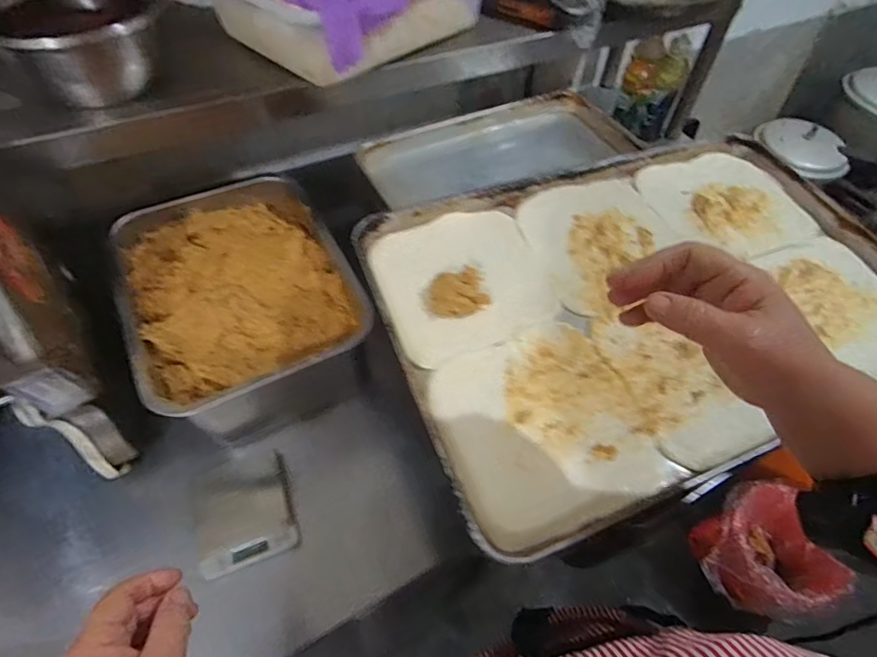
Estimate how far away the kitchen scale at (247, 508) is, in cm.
59.8
